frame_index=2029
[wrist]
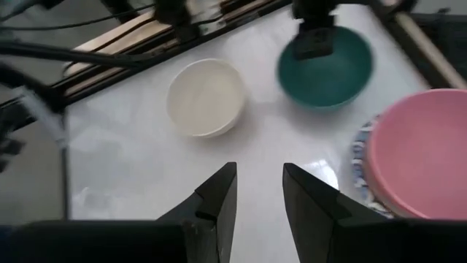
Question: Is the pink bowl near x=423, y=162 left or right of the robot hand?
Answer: My answer: right.

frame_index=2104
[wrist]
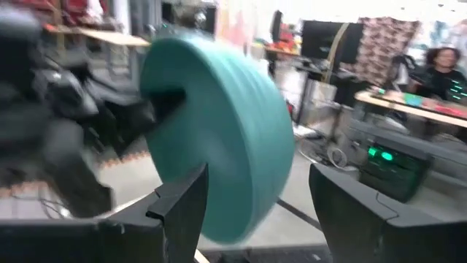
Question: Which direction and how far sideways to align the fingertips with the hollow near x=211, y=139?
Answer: Looks like 3.5 centimeters left.

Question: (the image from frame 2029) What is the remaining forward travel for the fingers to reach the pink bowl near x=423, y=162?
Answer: 16.8 centimeters forward.

